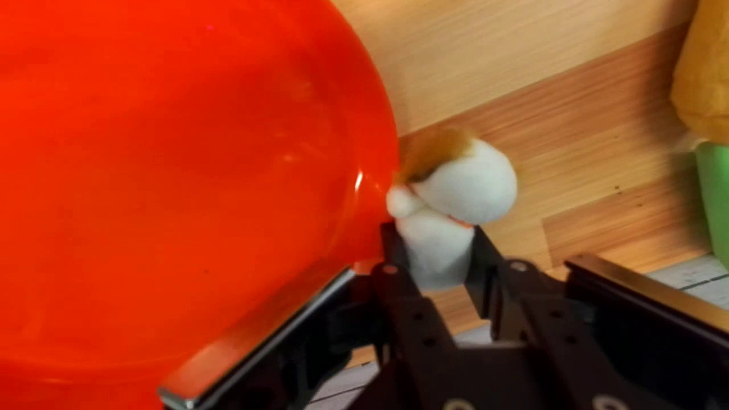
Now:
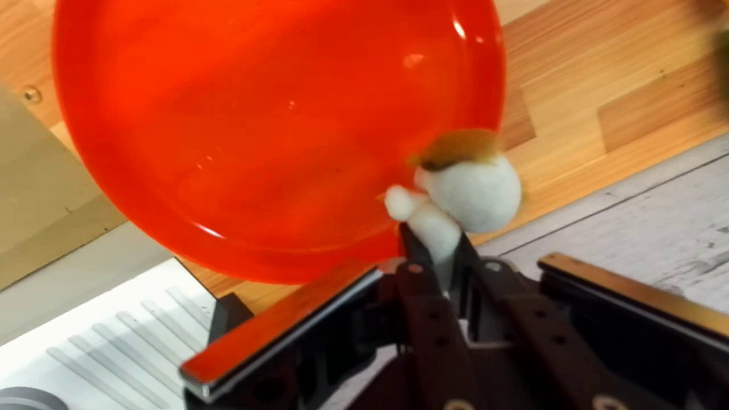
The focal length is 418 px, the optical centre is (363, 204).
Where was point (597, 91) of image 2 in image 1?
[542, 201]
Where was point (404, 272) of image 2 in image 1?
on the gripper
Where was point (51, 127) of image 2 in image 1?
out of view
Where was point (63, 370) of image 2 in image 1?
out of view
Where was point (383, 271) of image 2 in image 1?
on the gripper
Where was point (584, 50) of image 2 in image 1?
[526, 157]
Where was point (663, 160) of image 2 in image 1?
hidden
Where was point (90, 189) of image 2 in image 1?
hidden
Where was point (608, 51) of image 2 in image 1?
[554, 161]
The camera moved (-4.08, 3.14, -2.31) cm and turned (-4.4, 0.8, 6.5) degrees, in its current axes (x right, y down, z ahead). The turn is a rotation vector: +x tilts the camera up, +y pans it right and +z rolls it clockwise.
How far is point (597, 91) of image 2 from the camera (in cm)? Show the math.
In image 1: (542, 201)
Lens distortion: small
Without the rotation = (542, 201) rotated by (4.4, -0.8, -6.5) degrees = (533, 149)
Parallax in x = 533 - 597 = -64 px
Pixels from centre = 533 - 363 = 170 px
Depth = (focal length * move right - pixels from centre * move ahead) / parallax = (418 * (-4.08) - 170 * (-2.31)) / (-64) = (-1705.44 - (-392.7)) / (-64) = -1312.74 / (-64) = 20.5 cm
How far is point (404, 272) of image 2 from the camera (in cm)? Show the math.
In image 1: it moves with the camera, so can't triangulate
Depth ≈ 12.3 cm
